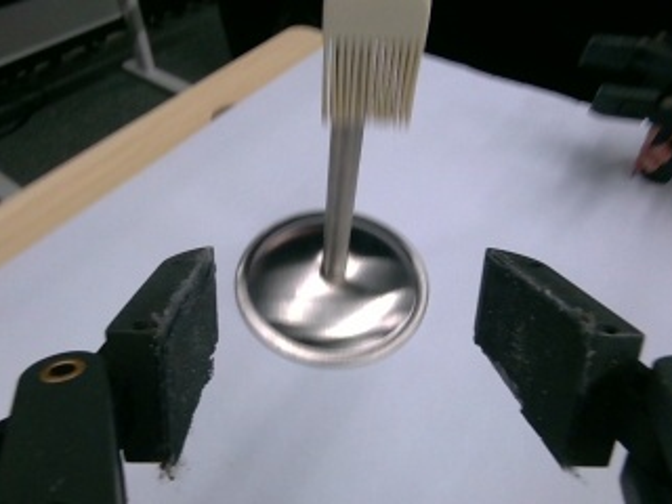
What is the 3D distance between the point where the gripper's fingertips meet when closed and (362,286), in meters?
0.235

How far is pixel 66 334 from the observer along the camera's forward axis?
316mm

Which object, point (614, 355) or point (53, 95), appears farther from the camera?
point (53, 95)

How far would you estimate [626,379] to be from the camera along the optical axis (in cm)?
7.2

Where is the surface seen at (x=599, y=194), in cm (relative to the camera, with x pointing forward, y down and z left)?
(45.0, -5.5, -25.2)

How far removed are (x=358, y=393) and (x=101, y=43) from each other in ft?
7.759

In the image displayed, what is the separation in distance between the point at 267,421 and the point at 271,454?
0.067 feet

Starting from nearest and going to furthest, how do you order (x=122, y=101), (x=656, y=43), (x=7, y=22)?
(x=656, y=43) < (x=7, y=22) < (x=122, y=101)

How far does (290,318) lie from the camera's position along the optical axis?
0.327m

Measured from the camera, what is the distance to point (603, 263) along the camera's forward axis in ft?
1.283

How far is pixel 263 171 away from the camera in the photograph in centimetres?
44.5

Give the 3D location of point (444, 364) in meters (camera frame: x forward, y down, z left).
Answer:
(0.318, 0.077, -0.074)

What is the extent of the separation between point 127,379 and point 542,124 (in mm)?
550

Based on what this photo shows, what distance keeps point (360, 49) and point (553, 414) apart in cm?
18.4

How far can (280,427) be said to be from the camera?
0.922 feet

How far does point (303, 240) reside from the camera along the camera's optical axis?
37.4cm

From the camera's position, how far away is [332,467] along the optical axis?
268 millimetres

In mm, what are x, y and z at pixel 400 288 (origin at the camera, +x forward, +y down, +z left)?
(352, 28, -48)

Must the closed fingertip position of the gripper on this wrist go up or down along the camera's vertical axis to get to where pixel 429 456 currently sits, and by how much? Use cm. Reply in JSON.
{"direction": "down", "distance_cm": 11.6}

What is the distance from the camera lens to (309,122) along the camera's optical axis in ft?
1.654

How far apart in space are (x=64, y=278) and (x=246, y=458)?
0.683ft

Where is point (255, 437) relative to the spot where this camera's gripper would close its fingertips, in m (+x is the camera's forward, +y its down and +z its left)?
(0.161, 0.106, 0.052)

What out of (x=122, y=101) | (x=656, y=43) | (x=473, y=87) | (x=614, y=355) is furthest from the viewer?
(x=122, y=101)

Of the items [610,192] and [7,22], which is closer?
[610,192]

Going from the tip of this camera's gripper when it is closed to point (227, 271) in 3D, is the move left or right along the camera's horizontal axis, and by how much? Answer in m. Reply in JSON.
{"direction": "left", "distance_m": 0.090}

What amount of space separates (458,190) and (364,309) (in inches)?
6.95

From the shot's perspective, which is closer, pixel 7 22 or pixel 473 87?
pixel 473 87
